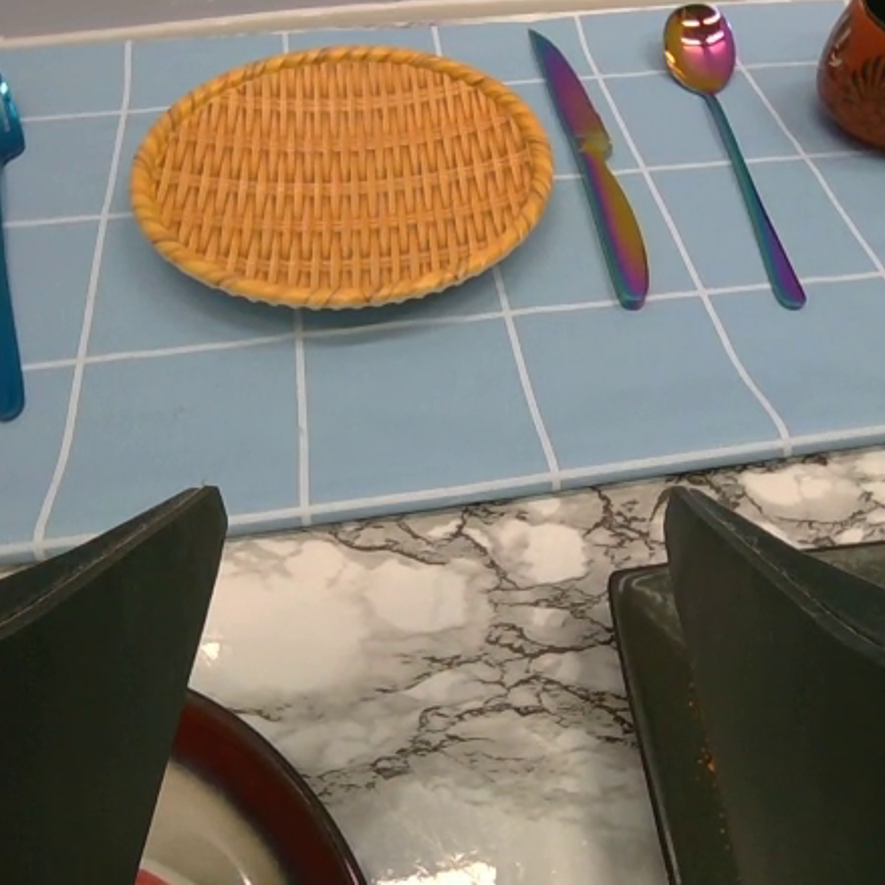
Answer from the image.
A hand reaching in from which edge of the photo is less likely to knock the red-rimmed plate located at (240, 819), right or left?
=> right
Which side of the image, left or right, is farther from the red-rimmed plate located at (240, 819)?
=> right
